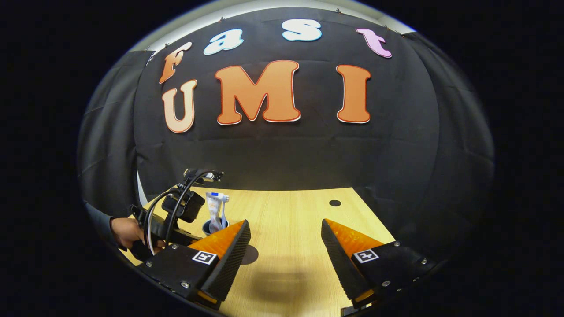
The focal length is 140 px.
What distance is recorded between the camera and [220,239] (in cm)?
9.8

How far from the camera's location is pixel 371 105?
0.47 m

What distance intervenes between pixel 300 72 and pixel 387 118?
44.3 centimetres

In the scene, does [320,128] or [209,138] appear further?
[209,138]

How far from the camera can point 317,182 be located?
647 millimetres

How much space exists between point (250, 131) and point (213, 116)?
8.18 inches

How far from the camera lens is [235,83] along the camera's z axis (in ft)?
1.59

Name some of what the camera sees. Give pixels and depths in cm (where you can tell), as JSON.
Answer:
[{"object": "cup", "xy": [206, 227]}, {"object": "coaster", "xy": [250, 254], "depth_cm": 30.0}, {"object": "tube", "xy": [214, 211]}]

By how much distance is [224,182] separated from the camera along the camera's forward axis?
27.64 inches

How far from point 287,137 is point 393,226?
904 mm

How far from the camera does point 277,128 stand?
1.835 ft

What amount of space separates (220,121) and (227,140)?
0.340 ft

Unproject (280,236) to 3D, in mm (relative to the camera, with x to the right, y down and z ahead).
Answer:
(-9, 257, 380)

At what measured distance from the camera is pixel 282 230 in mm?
410

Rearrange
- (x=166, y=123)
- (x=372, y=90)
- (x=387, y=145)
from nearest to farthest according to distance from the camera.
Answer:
(x=372, y=90), (x=387, y=145), (x=166, y=123)

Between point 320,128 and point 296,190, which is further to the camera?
point 296,190

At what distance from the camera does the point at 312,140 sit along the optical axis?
22.28 inches

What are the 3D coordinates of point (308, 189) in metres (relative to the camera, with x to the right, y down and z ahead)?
(0.124, 0.153, 0.672)
